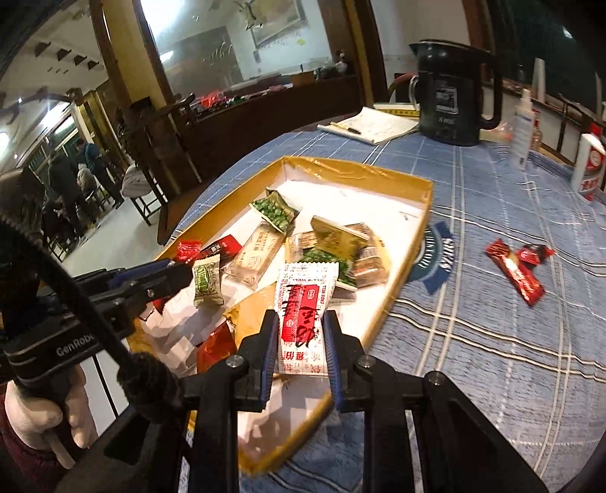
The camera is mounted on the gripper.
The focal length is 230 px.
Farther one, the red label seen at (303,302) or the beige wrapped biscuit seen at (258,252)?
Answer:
beige wrapped biscuit
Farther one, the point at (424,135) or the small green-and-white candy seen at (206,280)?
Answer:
point at (424,135)
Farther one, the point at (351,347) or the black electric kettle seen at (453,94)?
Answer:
black electric kettle seen at (453,94)
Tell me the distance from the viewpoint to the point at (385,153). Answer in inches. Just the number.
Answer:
15.0
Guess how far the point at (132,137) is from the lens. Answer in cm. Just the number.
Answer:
88.0
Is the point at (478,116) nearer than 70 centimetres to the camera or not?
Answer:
Yes.
